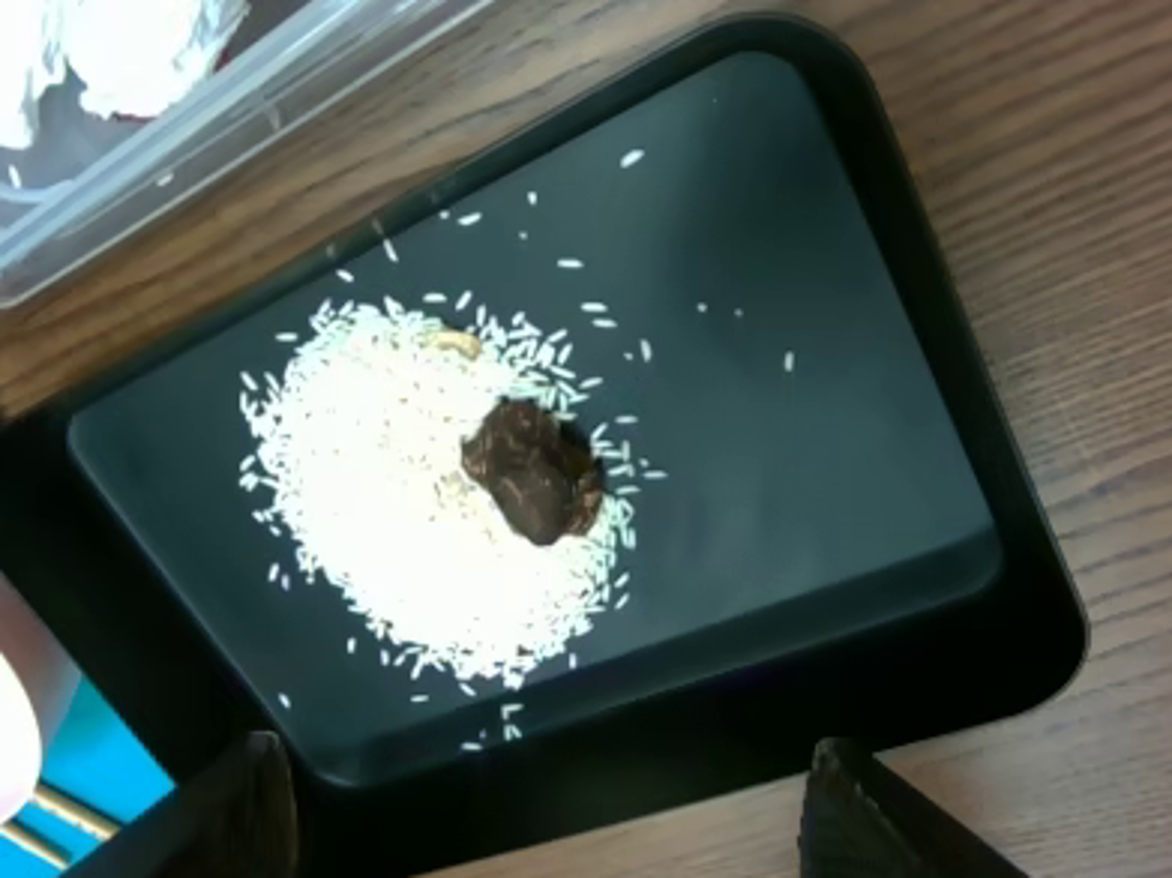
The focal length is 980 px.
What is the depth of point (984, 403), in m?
0.251
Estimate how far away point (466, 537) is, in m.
0.299
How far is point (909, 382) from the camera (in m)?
0.256
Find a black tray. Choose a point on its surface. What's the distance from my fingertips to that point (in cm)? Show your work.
Where the fingertips would meet: at (541, 790), depth ≈ 9.5 cm
Black tray: at (855, 606), depth ≈ 28.8 cm
Ahead = object depth − fingertip depth = 28.8 − 9.5 = 19.3 cm
Right of the fingertips ≈ 9.3 cm
Down from the fingertips ≈ 1.7 cm
Total distance = √(ahead² + right² + down²) = √(19.3² + 9.3² + 1.7²) = 21.5 cm
